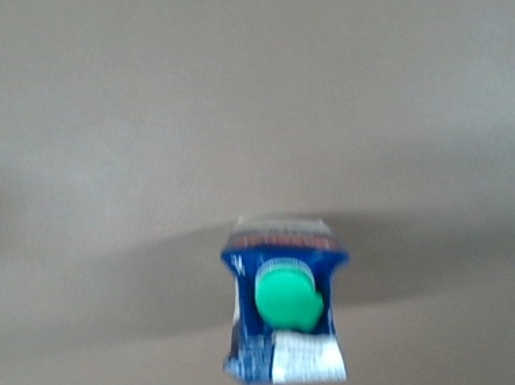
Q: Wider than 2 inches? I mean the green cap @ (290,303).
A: No.
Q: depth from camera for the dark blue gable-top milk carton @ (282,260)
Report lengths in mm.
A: 277 millimetres.
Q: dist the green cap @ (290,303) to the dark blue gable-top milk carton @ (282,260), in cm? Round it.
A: 2 centimetres.
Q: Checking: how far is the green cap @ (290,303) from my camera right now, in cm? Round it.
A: 27 centimetres.
